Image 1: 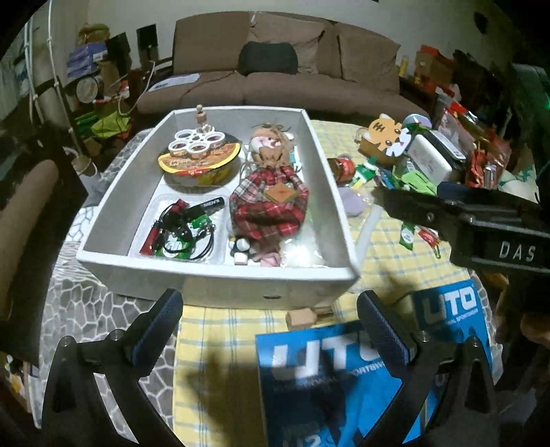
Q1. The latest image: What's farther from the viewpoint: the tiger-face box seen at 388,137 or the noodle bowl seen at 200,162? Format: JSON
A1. {"answer": "tiger-face box"}

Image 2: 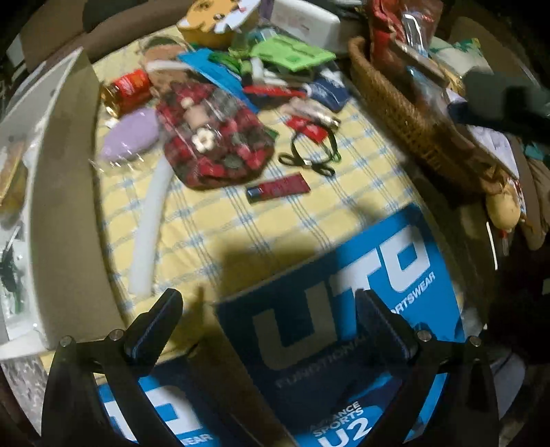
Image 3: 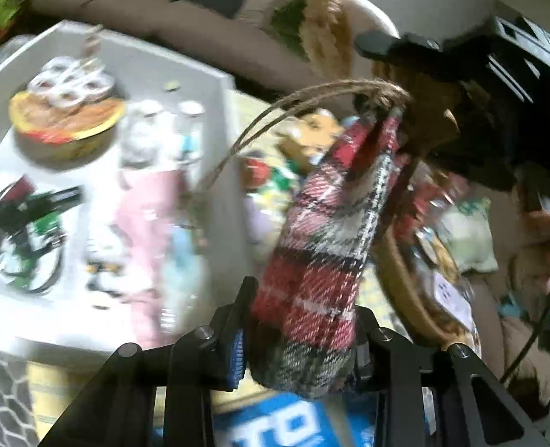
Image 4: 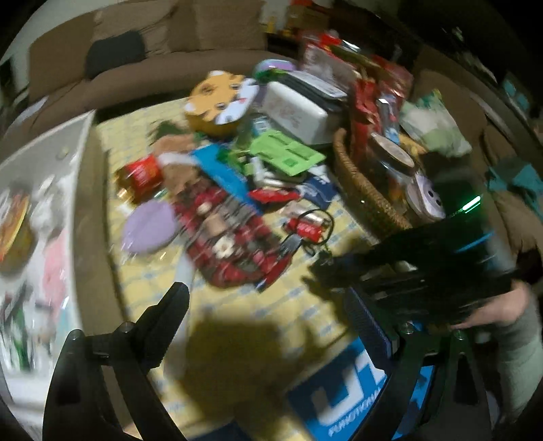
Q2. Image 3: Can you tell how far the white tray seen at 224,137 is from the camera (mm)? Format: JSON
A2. {"answer_mm": 291}

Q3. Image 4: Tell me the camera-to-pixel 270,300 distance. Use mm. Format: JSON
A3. {"answer_mm": 221}

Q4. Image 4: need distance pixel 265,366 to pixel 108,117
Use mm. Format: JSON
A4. {"answer_mm": 1062}

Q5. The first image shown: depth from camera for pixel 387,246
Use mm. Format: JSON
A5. {"answer_mm": 334}

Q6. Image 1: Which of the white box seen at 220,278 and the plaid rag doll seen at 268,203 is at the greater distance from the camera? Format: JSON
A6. {"answer": "plaid rag doll"}

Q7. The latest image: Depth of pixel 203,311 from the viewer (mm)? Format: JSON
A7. {"answer_mm": 198}

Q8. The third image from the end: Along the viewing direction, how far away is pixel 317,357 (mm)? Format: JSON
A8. {"answer_mm": 102}

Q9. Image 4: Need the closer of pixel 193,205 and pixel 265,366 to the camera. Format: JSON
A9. {"answer": "pixel 265,366"}

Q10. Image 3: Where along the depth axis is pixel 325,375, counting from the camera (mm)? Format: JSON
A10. {"answer_mm": 70}

